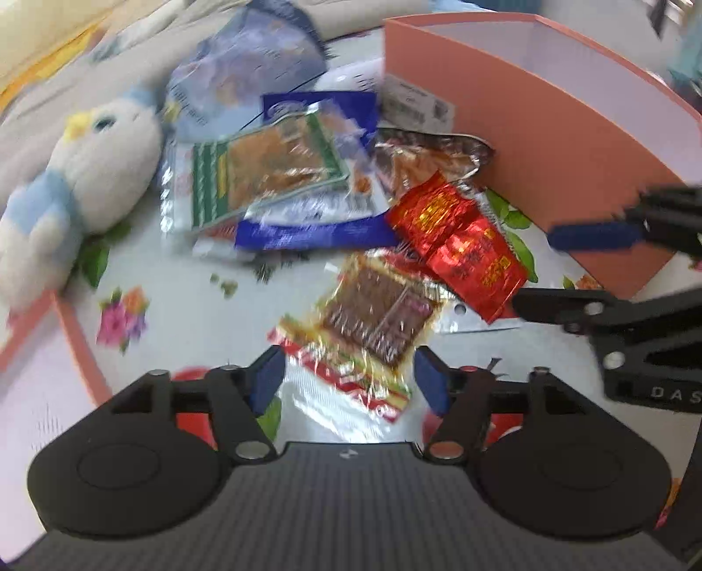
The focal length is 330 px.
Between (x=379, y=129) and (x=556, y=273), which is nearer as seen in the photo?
(x=556, y=273)

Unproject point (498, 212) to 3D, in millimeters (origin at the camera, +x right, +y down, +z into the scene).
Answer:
(125, -53, 254)

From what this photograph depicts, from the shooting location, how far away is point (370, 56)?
1.368 feet

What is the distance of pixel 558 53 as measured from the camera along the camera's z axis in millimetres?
349

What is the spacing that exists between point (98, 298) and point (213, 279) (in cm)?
11.3

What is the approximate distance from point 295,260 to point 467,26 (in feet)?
1.114

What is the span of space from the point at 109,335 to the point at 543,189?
1.167 ft

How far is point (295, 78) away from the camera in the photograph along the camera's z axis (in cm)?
30.9

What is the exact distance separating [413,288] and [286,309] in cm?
8.4

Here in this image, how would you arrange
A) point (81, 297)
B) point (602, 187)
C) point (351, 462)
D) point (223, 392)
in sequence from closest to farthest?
point (351, 462) → point (223, 392) → point (602, 187) → point (81, 297)

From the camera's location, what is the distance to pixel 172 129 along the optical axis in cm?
25.6

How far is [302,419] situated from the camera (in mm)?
174

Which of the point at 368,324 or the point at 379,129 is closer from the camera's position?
the point at 368,324

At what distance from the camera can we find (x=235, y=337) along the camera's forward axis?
203mm

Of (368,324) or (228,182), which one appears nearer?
(368,324)

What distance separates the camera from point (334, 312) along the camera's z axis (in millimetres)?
210

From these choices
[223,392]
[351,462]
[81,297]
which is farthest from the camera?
[81,297]

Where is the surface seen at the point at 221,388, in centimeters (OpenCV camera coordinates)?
(-3.7, 3.2, 8.6)

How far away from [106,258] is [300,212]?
18.7 centimetres

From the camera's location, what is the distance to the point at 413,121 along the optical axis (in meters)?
0.298

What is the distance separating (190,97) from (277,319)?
0.243 metres

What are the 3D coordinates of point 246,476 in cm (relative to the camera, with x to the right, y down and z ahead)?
(-1.9, 3.7, 5.1)

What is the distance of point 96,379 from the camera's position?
0.168 meters
